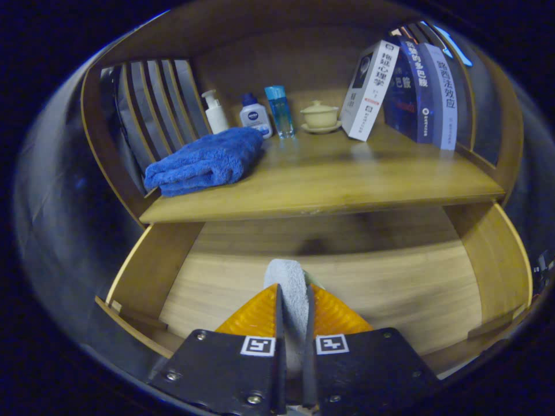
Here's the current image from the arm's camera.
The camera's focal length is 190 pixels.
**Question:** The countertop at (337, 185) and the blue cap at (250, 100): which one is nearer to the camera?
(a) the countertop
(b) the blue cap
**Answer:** a

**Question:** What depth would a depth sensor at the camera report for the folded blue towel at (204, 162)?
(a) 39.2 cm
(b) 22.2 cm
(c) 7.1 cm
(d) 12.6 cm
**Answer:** b

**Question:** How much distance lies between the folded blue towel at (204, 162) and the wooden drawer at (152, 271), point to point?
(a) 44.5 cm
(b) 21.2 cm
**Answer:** b

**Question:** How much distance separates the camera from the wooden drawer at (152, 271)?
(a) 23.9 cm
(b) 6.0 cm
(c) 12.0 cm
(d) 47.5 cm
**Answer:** a

